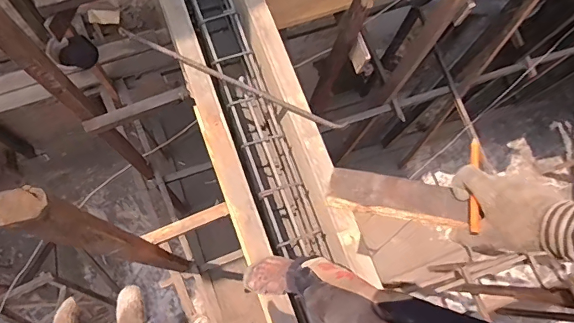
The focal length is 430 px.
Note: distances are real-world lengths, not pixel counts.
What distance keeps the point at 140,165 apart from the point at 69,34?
31.99 inches

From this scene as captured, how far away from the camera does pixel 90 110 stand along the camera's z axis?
5.462 feet

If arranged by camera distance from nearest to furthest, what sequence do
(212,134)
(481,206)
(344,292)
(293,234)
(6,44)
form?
(481,206) < (344,292) < (6,44) < (212,134) < (293,234)

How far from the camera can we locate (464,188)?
601 millimetres

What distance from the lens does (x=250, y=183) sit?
4.479ft

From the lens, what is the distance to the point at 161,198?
2847mm

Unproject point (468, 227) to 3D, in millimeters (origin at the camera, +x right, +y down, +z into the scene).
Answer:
(236, 87, 586)

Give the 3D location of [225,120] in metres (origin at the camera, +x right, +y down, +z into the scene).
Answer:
(-0.200, -0.131, 1.382)

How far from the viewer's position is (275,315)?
1.232m

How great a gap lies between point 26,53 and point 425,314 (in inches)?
48.92

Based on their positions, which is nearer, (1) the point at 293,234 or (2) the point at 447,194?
(2) the point at 447,194

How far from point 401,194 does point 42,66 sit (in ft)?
3.900

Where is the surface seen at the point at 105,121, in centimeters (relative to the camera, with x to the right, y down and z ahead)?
(-75.4, -16.6, 174.5)

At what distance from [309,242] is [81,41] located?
164.6cm

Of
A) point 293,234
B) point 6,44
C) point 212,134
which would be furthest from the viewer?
point 293,234

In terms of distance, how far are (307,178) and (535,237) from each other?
98.5 cm

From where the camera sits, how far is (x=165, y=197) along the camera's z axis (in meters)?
2.811

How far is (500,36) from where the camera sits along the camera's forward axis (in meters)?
2.559

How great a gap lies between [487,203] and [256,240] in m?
0.845

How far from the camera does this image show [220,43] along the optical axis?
1808 mm

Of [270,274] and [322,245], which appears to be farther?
[322,245]

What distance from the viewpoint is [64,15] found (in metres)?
2.035

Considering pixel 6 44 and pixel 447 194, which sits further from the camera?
pixel 6 44
